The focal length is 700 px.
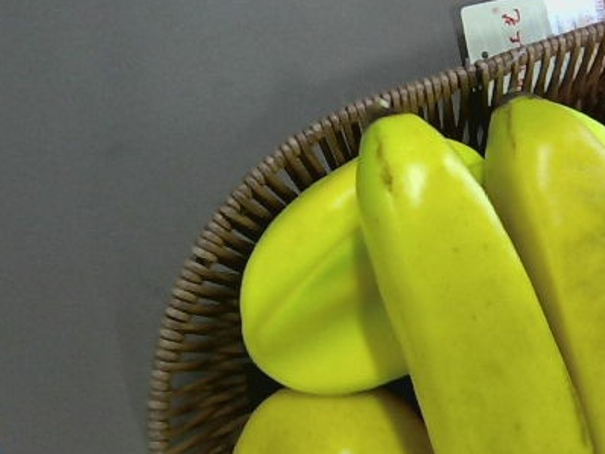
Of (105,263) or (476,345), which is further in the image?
(105,263)

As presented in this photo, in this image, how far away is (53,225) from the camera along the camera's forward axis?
271 millimetres

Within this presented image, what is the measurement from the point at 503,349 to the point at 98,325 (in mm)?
160

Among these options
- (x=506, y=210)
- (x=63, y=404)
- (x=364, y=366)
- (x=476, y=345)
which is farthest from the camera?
(x=63, y=404)

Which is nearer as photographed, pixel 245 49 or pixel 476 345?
pixel 476 345

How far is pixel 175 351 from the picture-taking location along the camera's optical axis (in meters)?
0.23

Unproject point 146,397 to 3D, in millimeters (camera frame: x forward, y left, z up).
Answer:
(274, 59, -65)

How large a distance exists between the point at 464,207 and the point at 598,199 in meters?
0.04

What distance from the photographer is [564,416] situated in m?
0.18

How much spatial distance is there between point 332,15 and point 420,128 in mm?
117

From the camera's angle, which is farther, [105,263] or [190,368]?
[105,263]

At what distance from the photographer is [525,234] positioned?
0.632ft

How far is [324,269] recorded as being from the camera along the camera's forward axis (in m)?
0.21

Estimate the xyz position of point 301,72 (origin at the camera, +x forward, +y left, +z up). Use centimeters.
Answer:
(28.3, 0.0, 6.3)

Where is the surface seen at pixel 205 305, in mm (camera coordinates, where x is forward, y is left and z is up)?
(241, 32, -27)

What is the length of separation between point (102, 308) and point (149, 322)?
0.060 ft

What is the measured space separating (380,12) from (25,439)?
0.22 metres

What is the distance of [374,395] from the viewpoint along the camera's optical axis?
0.22 metres

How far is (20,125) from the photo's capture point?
270mm

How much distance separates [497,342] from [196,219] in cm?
13.9

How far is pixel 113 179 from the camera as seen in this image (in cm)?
27.4

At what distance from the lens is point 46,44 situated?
0.27 meters

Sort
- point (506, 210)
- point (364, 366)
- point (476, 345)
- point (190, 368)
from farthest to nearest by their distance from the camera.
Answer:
point (190, 368) → point (364, 366) → point (506, 210) → point (476, 345)
